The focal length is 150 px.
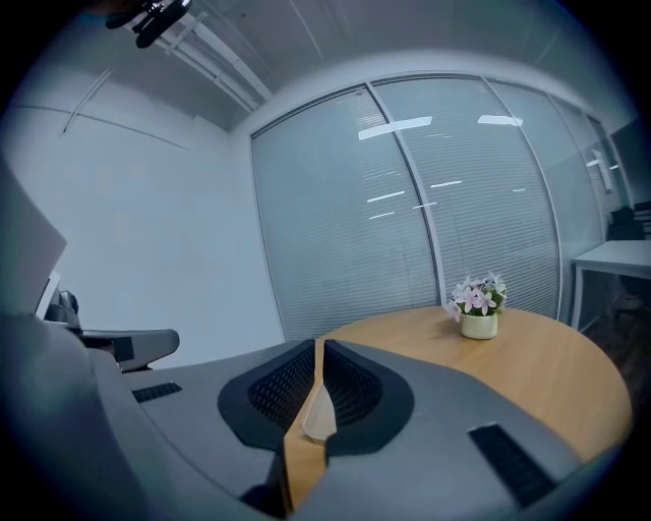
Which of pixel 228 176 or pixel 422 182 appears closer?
pixel 422 182

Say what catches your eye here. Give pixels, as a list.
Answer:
- dish (317, 416)

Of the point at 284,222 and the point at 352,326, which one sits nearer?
the point at 352,326

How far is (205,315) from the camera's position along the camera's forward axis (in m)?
0.77

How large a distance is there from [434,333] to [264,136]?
5.575ft

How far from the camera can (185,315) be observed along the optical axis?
65.4 cm

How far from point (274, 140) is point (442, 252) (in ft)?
4.70

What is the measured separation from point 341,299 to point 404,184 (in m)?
0.79

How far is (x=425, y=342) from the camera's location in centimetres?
43.0

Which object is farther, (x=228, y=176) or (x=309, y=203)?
(x=228, y=176)

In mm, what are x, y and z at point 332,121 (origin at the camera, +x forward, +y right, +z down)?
(859, 55, -1005)

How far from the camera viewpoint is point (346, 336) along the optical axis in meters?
0.63

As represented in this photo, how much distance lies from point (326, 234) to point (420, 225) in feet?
1.83

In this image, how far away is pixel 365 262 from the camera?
0.88 meters

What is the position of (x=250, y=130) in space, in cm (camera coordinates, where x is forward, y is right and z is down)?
(103.4, -65.4, -117.9)

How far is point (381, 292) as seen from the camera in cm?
85.5

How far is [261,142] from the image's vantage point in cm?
104.2

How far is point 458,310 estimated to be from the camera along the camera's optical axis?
36.0 centimetres
